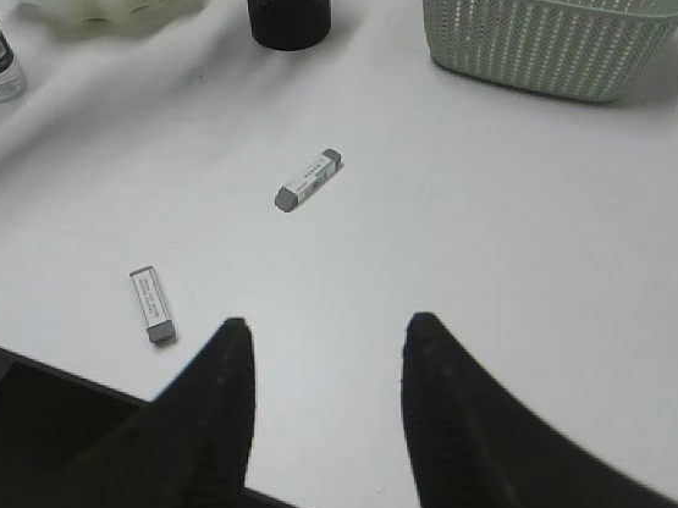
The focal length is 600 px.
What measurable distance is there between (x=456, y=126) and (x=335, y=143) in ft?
0.33

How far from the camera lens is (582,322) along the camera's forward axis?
1.236 feet

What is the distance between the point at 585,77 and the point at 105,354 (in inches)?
16.14

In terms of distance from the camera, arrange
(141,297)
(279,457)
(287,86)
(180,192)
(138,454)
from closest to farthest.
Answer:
(138,454), (279,457), (141,297), (180,192), (287,86)

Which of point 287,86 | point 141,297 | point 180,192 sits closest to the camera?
point 141,297

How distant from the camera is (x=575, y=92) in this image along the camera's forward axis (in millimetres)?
493

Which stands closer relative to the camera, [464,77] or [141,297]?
[141,297]

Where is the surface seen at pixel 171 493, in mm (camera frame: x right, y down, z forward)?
(-18, 25, 65)

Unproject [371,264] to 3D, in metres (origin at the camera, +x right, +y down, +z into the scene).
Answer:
(0.022, 0.007, 0.404)

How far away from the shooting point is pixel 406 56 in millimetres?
540

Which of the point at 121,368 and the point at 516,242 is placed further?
the point at 516,242

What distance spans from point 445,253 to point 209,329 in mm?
164

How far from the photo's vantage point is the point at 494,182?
17.66 inches

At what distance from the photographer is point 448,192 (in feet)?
1.45

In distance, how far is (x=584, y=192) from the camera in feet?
1.45

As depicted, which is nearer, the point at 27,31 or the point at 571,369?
the point at 571,369

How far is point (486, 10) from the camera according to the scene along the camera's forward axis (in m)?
0.46

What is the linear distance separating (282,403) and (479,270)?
15.6 cm

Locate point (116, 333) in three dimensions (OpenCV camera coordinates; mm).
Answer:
(-139, 50, 377)

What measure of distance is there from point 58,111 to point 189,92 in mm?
109

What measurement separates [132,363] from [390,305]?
162 millimetres

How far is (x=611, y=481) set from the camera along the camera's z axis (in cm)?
6.9

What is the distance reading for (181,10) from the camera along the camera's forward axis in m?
0.58
